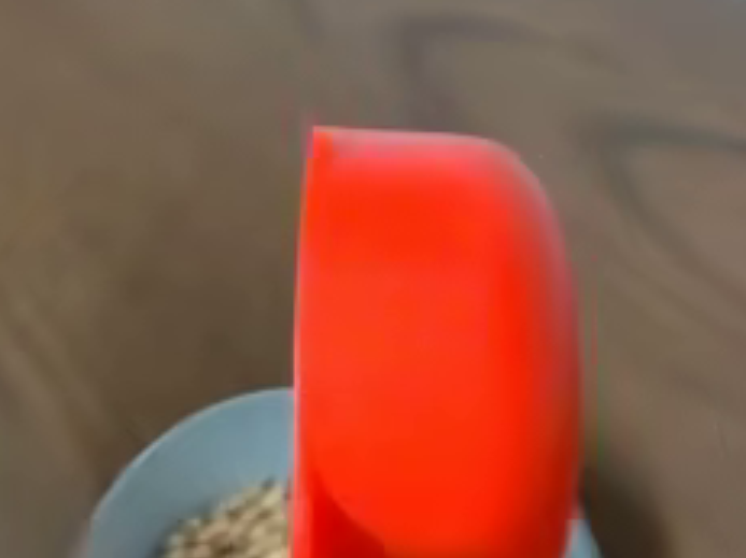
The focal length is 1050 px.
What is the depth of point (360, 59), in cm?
49.4
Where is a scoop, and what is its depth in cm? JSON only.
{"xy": [434, 304], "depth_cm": 10.4}
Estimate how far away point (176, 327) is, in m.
0.436
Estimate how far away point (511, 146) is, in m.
0.443
